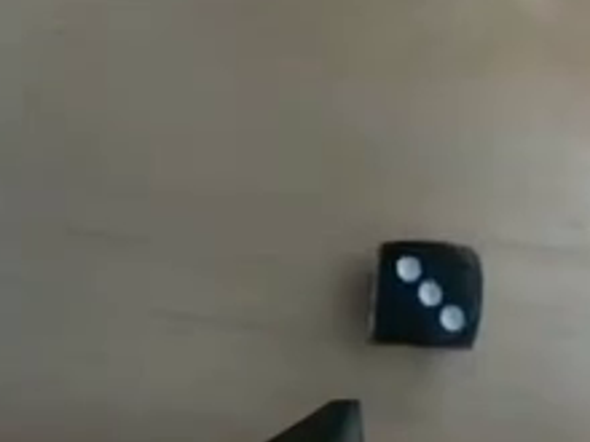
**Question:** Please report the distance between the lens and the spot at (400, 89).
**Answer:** About 13 centimetres.

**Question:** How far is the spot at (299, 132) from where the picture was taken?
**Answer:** About 13 centimetres.

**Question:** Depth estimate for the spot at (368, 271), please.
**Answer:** About 12 centimetres.

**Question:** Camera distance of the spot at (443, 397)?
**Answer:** About 12 centimetres.

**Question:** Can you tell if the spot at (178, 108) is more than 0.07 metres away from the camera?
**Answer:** Yes.

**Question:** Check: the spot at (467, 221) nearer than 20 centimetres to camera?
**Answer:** Yes.

